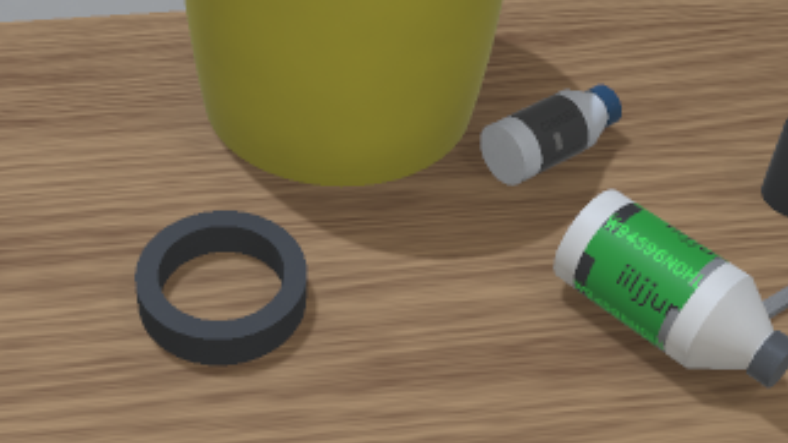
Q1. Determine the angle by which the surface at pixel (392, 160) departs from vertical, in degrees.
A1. 7

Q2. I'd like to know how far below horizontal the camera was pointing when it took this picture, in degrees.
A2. 45

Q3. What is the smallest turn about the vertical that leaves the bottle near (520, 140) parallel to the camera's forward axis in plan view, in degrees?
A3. 49

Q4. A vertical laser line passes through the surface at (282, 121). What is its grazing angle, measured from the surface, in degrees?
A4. 5

